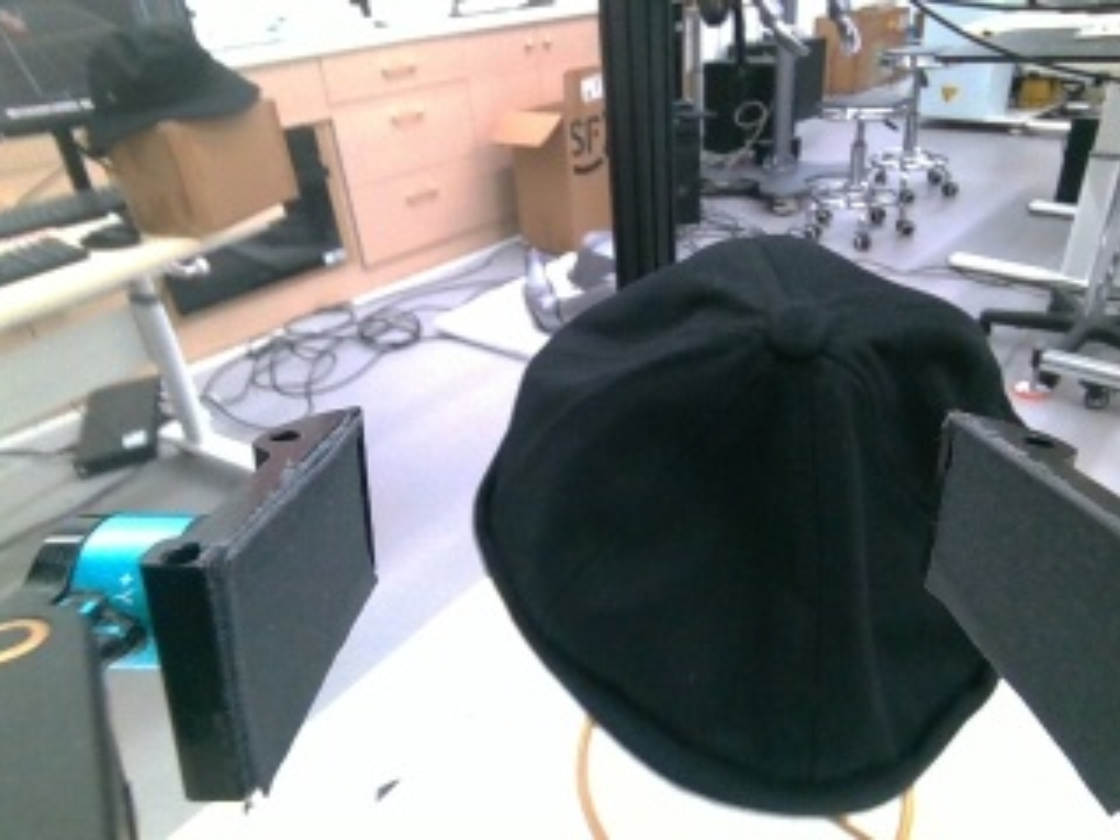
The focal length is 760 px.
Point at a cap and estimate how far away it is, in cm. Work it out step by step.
Pixel: (743, 526)
Opposite edges: (664, 776), (860, 270)
Apparent span = √((860 - 664)² + (776 - 270)²) = 543 px
True span ≈ 15.6 cm
Distance from the camera = focal length × true span / apparent span = 760 × 15.6 / 543 = 21.8 cm
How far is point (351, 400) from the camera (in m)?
2.091
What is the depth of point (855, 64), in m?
3.895
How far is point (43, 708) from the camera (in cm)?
5.3
